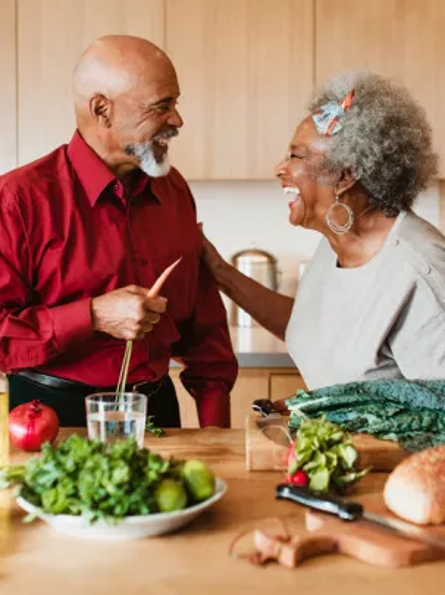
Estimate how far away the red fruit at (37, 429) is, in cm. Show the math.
Endpoints: (34, 400), (33, 452)
Physical span ≈ 8.9 cm
Span in pixels = √((34 − 33)² + (452 − 400)²) = 52 px
Focal length ≈ 1020 px
Depth = focal length × physical span / span in pixels = 1020 × 8.9 / 52 = 174.6 cm
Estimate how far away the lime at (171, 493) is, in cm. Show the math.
Endpoints: (170, 478), (170, 512)
Physical span ≈ 4.4 cm
Span in pixels = 512 − 478 = 34 px
Depth = focal length × physical span / span in pixels = 1020 × 4.4 / 34 = 132.0 cm
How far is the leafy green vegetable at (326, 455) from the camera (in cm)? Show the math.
Endpoints: (286, 470), (367, 470)
Physical span ≈ 11.6 cm
Span in pixels = 367 − 286 = 81 px
Depth = focal length × physical span / span in pixels = 1020 × 11.6 / 81 = 146.1 cm
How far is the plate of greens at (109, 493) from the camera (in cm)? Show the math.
Endpoints: (21, 472), (226, 492)
Physical span ≈ 26.3 cm
Span in pixels = √((226 − 21)² + (492 − 472)²) = 206 px
Depth = focal length × physical span / span in pixels = 1020 × 26.3 / 206 = 130.2 cm
